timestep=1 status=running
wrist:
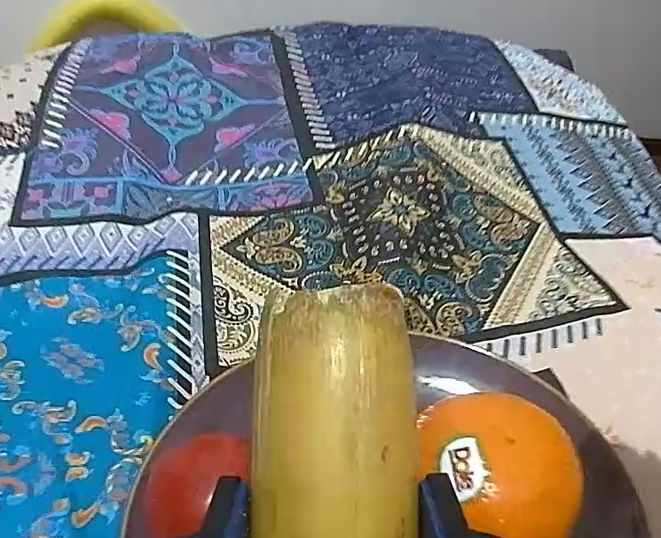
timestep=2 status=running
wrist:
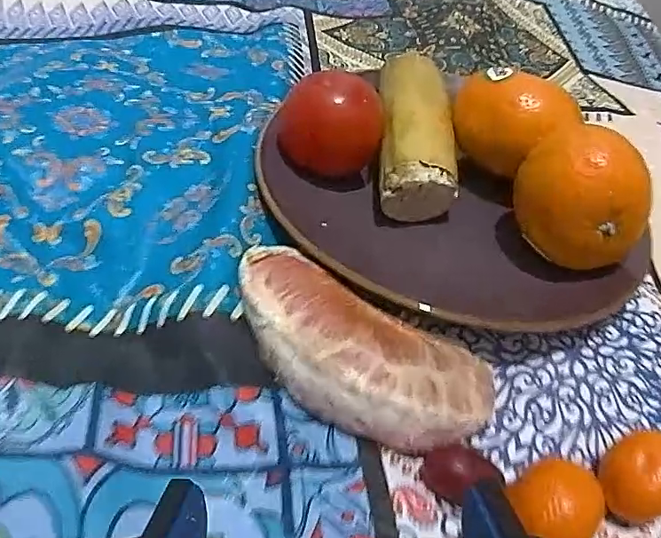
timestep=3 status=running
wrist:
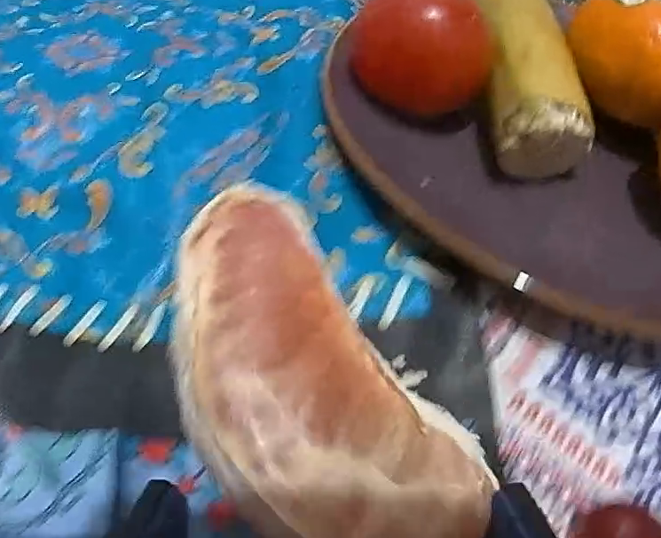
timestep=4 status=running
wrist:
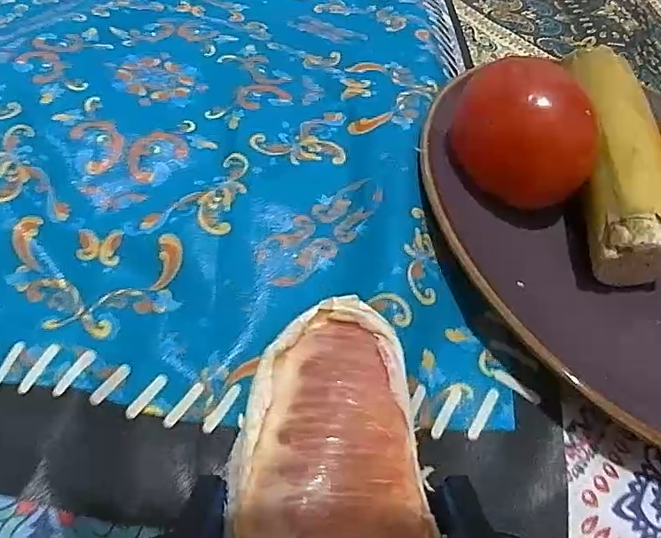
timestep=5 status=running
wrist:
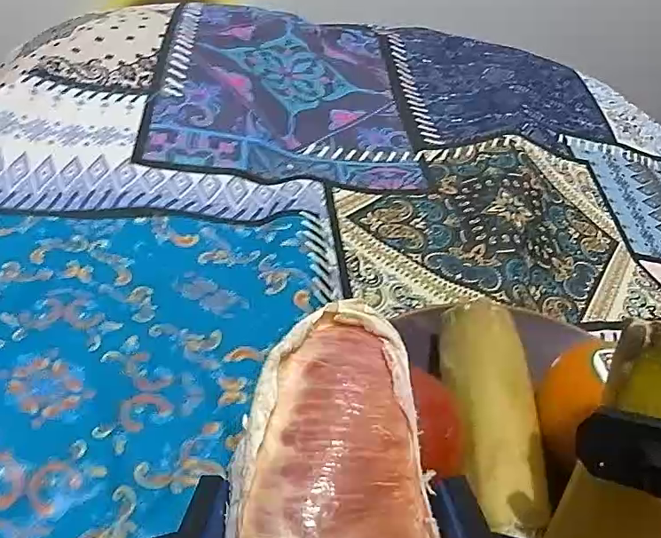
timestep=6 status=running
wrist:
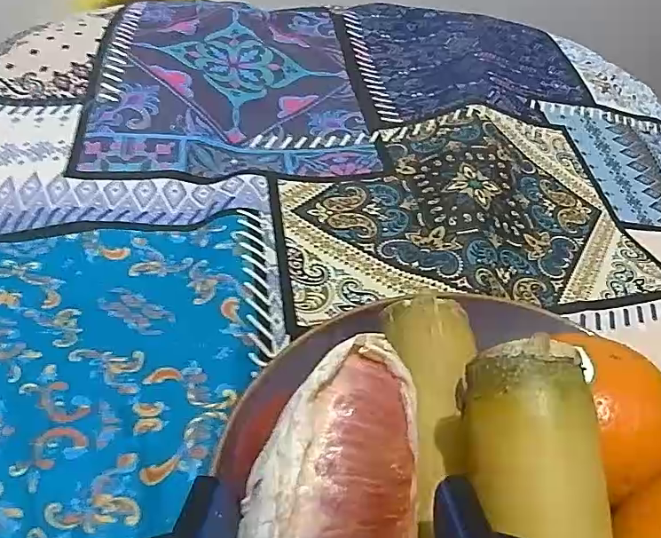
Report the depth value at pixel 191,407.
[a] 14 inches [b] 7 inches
[b] 7 inches
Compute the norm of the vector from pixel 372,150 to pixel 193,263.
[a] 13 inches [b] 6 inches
[b] 6 inches
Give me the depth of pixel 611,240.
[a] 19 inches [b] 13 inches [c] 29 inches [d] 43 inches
[b] 13 inches
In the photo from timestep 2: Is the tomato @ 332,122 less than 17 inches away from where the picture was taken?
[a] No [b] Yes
[b] Yes
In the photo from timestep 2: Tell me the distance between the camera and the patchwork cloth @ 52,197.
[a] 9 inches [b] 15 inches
[a] 9 inches
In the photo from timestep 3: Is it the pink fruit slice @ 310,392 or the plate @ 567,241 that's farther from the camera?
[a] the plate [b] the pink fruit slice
[a] the plate
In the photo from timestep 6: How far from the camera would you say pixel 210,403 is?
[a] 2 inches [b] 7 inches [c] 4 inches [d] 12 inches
[b] 7 inches
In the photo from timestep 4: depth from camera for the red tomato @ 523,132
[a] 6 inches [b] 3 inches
[a] 6 inches
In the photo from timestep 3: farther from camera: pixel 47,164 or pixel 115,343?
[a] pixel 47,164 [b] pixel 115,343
[a] pixel 47,164
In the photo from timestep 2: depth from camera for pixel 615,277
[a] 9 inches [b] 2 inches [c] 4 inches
[a] 9 inches
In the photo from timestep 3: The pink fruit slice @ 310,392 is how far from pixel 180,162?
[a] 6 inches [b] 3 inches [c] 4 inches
[c] 4 inches
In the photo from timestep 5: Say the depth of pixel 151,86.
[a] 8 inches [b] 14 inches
[b] 14 inches
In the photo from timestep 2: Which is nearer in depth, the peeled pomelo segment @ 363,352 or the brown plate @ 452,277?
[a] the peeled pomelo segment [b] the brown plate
[a] the peeled pomelo segment
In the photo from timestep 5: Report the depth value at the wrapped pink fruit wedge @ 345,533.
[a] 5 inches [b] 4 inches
[b] 4 inches
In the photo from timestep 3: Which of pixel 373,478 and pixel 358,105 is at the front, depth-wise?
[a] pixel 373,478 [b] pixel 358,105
[a] pixel 373,478
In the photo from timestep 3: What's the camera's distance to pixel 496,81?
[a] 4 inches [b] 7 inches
[b] 7 inches
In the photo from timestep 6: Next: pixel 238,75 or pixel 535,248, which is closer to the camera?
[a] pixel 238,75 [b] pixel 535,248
[b] pixel 535,248
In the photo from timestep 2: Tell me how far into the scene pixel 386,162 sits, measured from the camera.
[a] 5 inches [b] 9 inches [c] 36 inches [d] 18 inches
[b] 9 inches
